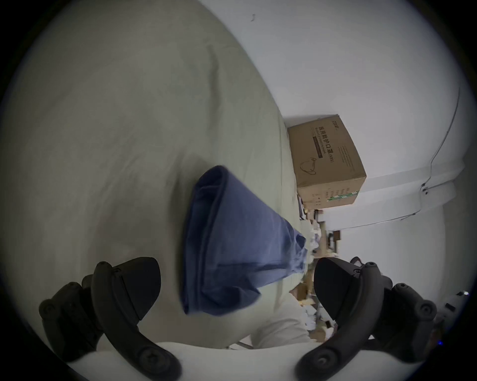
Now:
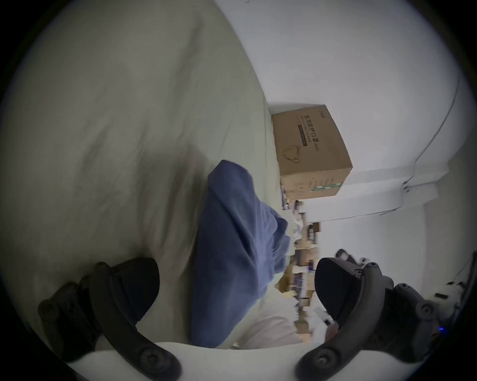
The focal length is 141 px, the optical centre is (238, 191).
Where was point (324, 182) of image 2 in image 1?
[340, 192]
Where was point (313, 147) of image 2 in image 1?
[328, 158]
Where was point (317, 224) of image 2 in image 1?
[338, 232]
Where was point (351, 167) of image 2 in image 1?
[365, 176]
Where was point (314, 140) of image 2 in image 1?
[328, 151]
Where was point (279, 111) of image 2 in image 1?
[295, 124]
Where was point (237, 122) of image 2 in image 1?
[256, 149]
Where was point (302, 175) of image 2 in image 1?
[318, 186]
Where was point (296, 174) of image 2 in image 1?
[313, 185]
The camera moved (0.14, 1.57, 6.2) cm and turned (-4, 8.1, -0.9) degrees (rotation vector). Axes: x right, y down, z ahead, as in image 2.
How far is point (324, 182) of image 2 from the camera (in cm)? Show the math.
In image 1: (340, 192)
Lens distortion: too large to triangulate
Depth by eye ≈ 89.2 cm
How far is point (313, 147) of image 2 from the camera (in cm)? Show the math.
In image 1: (328, 158)
Lens distortion: too large to triangulate
Depth by eye ≈ 82.6 cm
